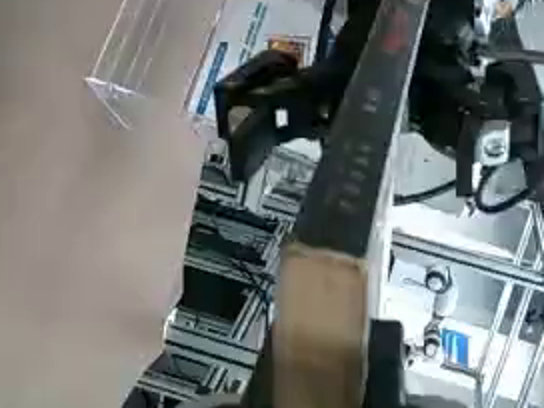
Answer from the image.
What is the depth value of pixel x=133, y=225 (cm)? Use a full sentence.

From the lens, pixel x=133, y=225 is about 108.2 cm away.

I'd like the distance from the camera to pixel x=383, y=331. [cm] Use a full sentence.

Measured from the camera, pixel x=383, y=331 is 14.4 cm away.

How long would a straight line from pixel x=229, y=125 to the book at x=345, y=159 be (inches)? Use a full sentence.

Measured point to point, pixel x=229, y=125 and the book at x=345, y=159 are 10.3 in apart.

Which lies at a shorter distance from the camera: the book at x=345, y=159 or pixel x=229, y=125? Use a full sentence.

Of the book at x=345, y=159 and pixel x=229, y=125, the camera is closer to the book at x=345, y=159.

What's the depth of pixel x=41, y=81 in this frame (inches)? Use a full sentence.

Pixel x=41, y=81 is at a depth of 27.4 in.

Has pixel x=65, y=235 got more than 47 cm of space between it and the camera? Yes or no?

Yes

